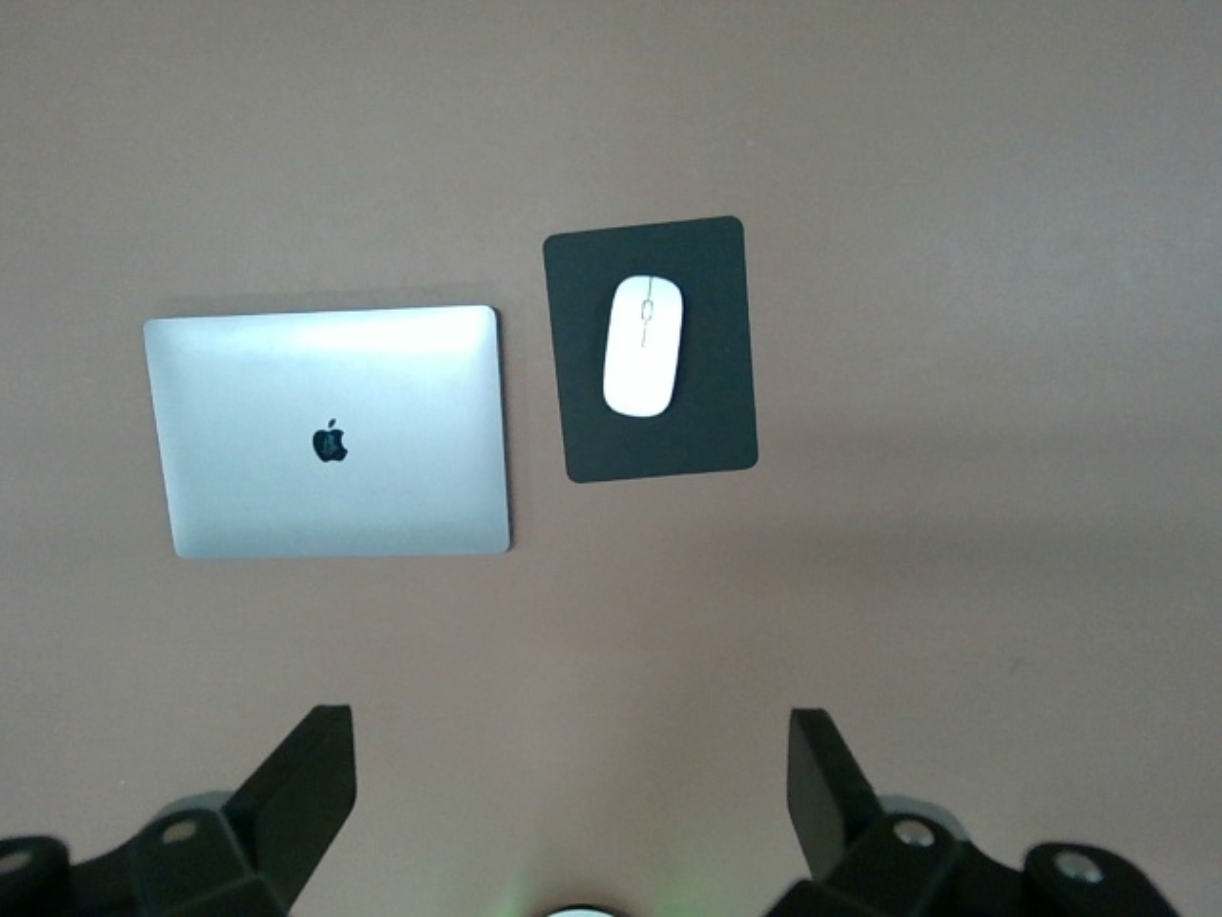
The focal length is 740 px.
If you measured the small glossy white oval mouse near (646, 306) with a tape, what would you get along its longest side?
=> approximately 11.4 cm
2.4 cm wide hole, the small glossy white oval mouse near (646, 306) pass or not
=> no
